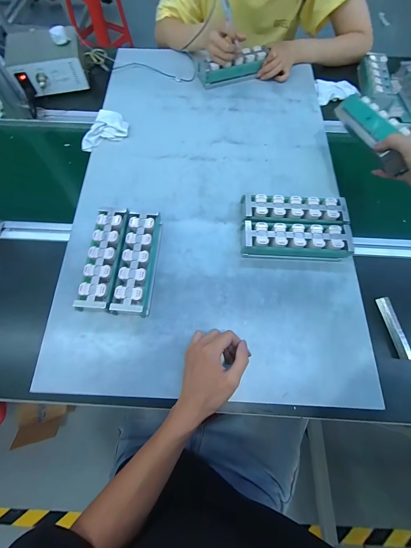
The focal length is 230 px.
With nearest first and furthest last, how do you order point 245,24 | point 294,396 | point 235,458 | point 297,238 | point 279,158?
point 294,396, point 297,238, point 235,458, point 279,158, point 245,24

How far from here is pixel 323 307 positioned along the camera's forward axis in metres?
0.438

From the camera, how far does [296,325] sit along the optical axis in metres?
0.419

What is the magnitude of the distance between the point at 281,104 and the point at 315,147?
16.3cm

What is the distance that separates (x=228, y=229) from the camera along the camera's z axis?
1.542ft

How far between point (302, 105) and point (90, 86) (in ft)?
1.980

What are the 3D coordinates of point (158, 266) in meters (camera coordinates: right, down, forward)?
(-0.089, -0.014, 0.433)

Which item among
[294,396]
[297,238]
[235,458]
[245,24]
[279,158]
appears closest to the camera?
[294,396]

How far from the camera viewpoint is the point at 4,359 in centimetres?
51.4

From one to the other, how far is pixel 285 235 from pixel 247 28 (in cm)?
71.3

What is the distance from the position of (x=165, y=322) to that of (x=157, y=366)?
7.1 cm

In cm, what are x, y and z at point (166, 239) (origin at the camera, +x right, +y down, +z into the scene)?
(-7.8, -6.9, 45.2)

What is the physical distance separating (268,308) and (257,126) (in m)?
0.462

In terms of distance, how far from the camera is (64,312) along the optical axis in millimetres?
408

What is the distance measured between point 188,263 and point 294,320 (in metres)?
0.216

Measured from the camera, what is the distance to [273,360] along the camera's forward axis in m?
0.398

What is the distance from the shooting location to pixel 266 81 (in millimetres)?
645

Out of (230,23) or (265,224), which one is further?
(230,23)

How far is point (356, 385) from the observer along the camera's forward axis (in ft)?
1.285

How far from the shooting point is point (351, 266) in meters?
0.454

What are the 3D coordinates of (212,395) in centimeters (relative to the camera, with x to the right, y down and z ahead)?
(0.9, 16.7, 32.3)

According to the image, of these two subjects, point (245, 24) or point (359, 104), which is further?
point (245, 24)

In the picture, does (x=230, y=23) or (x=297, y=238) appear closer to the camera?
(x=297, y=238)
